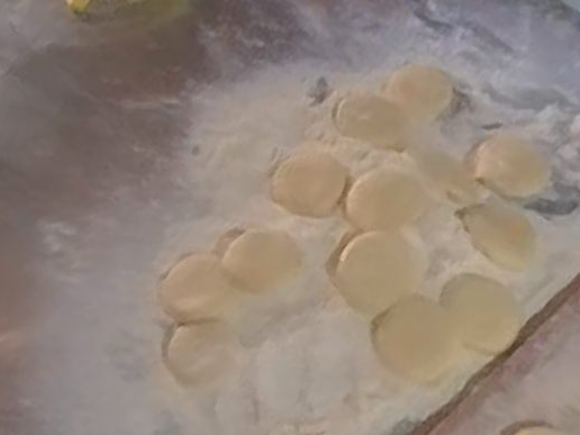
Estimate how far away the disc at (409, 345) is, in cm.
52.5
